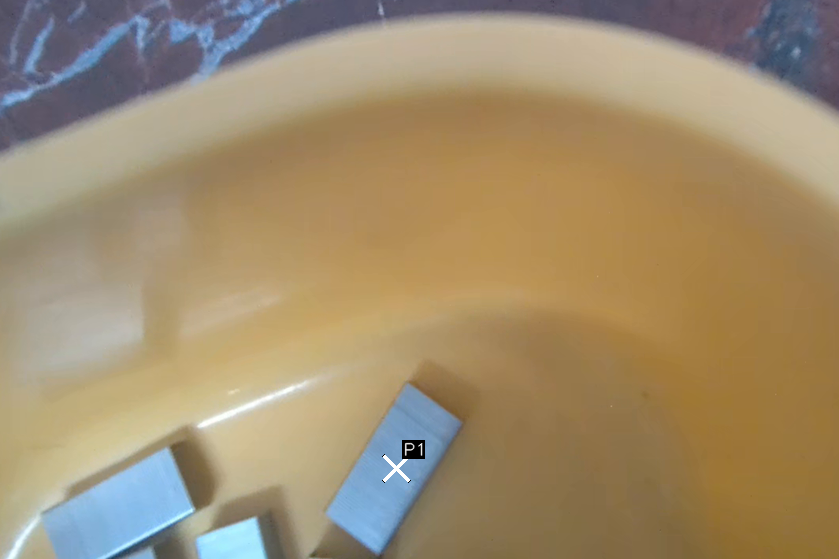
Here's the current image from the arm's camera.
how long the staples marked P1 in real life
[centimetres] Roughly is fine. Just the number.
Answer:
3
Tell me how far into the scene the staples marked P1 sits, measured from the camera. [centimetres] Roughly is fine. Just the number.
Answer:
10
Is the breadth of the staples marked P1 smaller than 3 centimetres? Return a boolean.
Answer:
True
